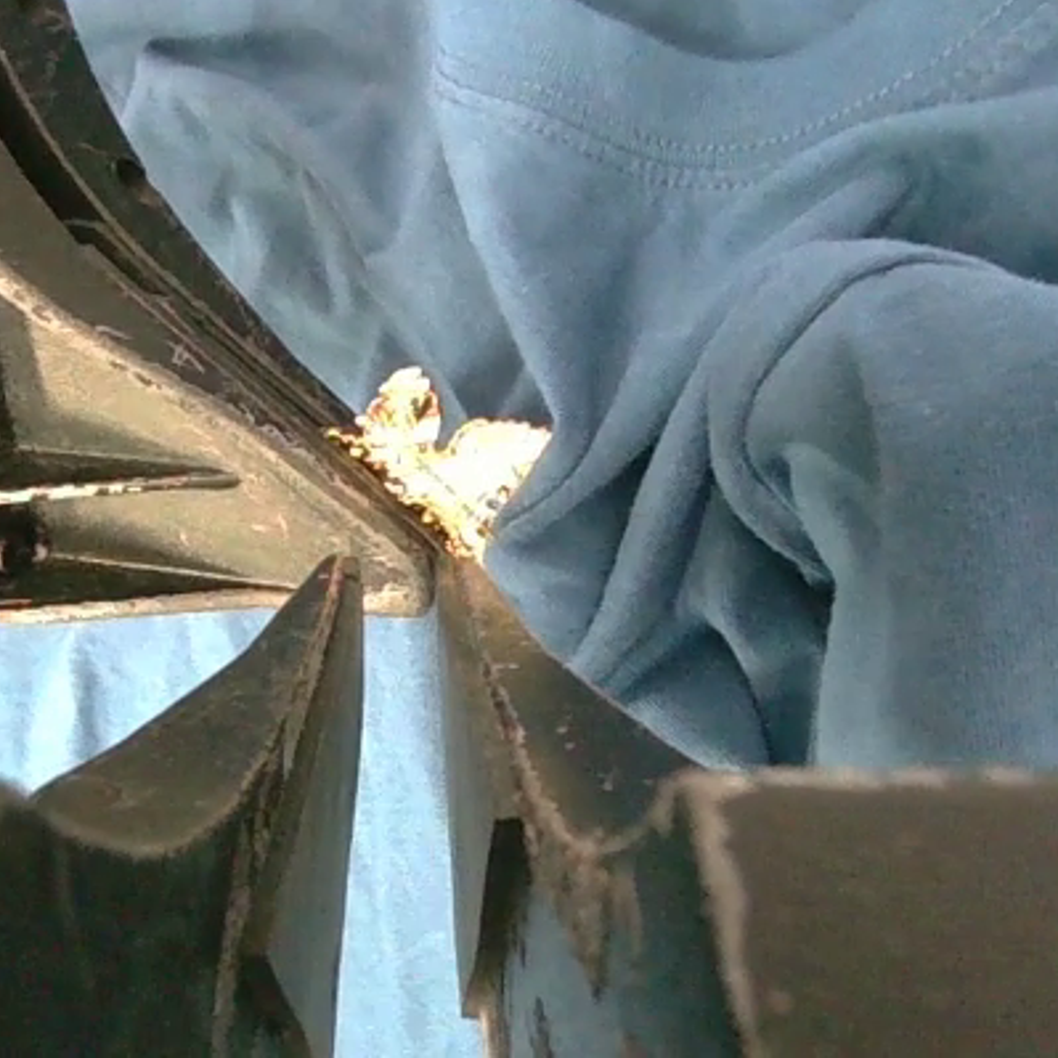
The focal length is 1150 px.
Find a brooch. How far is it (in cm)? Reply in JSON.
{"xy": [441, 462], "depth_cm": 17.3}
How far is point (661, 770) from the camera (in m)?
0.08
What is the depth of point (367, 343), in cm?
25.2
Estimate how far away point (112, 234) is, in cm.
17.9
